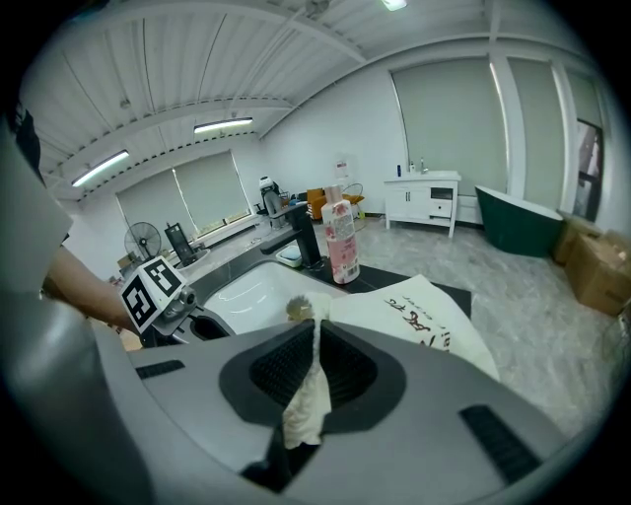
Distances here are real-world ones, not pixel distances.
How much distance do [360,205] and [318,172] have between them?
4.123 ft

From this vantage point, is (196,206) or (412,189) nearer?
(412,189)

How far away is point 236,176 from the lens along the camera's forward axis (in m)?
3.940

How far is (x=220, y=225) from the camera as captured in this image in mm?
3982

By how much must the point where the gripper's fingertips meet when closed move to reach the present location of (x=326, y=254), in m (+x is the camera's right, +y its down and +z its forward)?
(0.132, 0.016, 1.820)

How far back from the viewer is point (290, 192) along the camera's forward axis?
4.283 meters

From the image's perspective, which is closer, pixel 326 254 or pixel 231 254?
pixel 326 254

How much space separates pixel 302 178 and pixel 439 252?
134.77 inches

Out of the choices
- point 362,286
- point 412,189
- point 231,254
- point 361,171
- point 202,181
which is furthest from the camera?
point 202,181

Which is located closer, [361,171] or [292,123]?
[361,171]

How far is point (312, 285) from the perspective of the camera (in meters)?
0.388

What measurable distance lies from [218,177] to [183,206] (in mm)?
1284

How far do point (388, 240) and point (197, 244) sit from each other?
4548mm

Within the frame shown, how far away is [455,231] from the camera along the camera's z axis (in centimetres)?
165.0

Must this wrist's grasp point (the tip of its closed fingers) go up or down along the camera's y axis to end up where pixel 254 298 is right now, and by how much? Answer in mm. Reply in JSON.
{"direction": "down", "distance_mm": 101}

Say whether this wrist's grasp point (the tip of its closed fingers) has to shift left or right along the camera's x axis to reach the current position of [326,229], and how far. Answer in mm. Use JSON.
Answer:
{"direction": "right", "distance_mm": 26}

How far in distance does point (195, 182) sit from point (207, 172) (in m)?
0.456

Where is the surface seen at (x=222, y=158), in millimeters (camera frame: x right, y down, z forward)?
(-2785, -2684, 3537)

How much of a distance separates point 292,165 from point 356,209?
7.251ft

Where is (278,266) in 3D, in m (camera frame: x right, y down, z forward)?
(-0.135, 0.060, 0.510)

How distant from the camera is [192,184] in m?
3.193

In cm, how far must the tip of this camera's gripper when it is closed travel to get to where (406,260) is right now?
166.7

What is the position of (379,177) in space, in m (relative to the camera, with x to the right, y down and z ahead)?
(1.079, -1.269, 2.345)

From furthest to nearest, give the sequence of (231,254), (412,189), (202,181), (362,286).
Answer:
(202,181) → (231,254) → (412,189) → (362,286)

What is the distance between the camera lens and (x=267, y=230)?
3761 mm

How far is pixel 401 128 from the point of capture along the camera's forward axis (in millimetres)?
1698

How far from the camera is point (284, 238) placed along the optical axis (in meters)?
0.361
